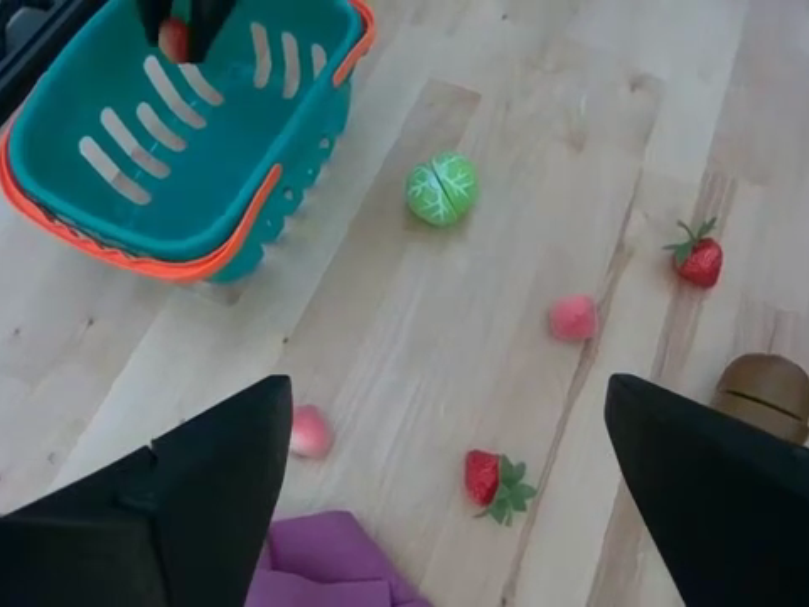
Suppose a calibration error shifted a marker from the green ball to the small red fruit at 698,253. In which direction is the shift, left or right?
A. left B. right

B

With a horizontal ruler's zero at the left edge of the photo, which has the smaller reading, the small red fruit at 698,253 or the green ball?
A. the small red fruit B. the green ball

B

